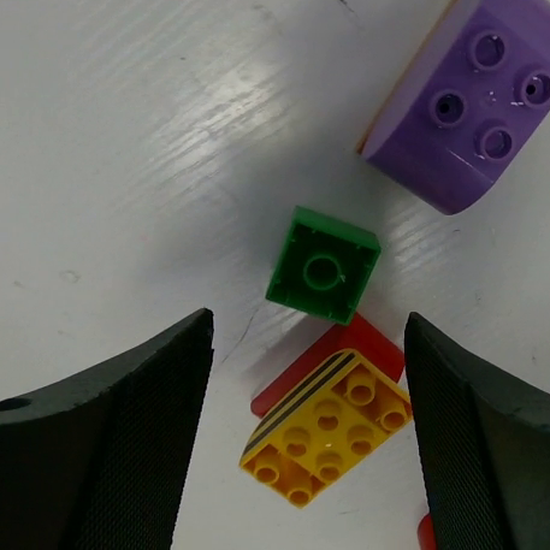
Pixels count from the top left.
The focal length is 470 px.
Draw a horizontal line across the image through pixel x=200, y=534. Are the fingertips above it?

Yes

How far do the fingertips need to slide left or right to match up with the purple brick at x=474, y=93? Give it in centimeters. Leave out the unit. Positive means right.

4.4

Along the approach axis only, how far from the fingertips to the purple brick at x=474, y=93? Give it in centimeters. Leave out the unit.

2.9

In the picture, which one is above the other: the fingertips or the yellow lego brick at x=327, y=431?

The fingertips

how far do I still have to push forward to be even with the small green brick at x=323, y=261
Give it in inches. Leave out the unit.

1.0

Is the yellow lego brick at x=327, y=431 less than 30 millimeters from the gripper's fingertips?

No

